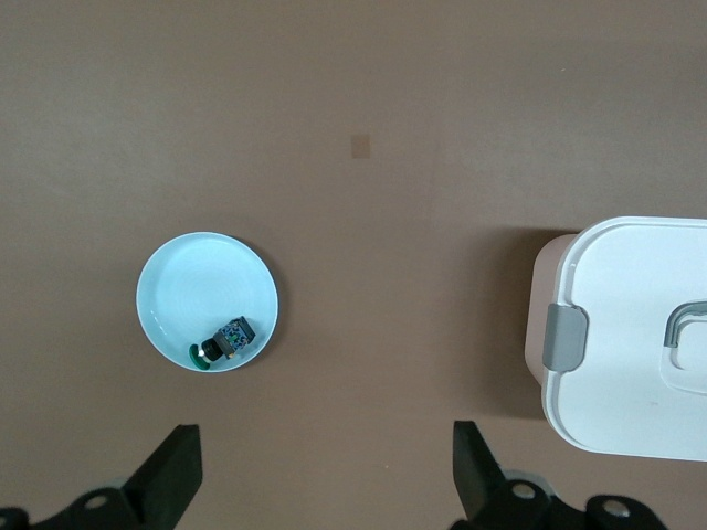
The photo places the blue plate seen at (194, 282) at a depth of 562 millimeters.
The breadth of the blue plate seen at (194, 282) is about 188 millimeters.
